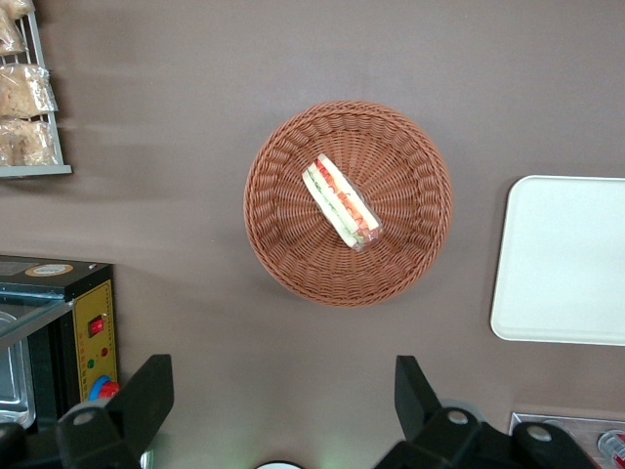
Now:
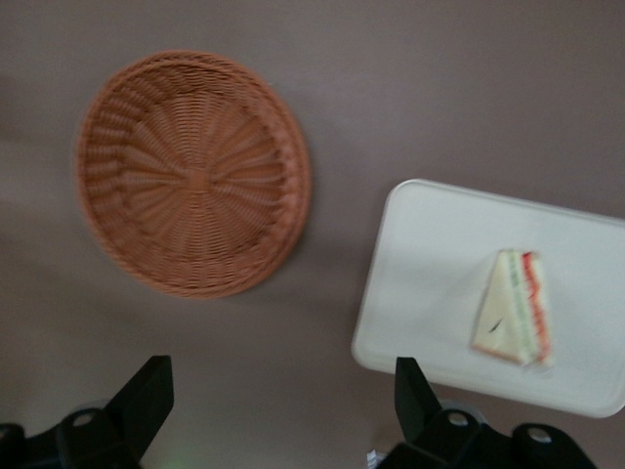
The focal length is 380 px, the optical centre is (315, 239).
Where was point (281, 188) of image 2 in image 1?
[418, 200]
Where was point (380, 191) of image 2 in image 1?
[500, 189]
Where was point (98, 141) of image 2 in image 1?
[259, 187]
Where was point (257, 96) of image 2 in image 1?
[399, 129]
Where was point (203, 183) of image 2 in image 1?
hidden
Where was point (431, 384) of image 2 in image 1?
[560, 346]
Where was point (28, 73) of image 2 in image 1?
[183, 140]
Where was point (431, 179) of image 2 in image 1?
[543, 172]
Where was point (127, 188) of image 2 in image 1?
[281, 222]
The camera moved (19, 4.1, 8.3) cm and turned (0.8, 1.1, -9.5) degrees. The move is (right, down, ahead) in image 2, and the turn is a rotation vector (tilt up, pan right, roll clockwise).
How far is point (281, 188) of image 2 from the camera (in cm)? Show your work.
In image 1: (418, 200)
Lens distortion: small
Corrected for the turn = (418, 200) rotated by (-0.8, -1.1, 9.5) degrees = (415, 222)
Shift in x = 415 - 281 = 134 px
Pixels from centre = 415 - 315 = 100 px
Depth = (focal length * move right - pixels from centre * move ahead) / shift = (380 * 19 - 100 * 8.3) / 134 = (7220 - 830) / 134 = 6390 / 134 = 47.7 cm
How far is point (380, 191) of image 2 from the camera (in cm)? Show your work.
In image 1: (500, 189)
Lens distortion: small
Corrected for the turn = (500, 189) rotated by (-0.8, -1.1, 9.5) degrees = (496, 225)
Shift in x = 496 - 380 = 116 px
Pixels from centre = 496 - 315 = 181 px
Depth = (focal length * move right - pixels from centre * move ahead) / shift = (380 * 19 - 181 * 8.3) / 116 = (7220 - 1502.3) / 116 = 5717.7 / 116 = 49.3 cm
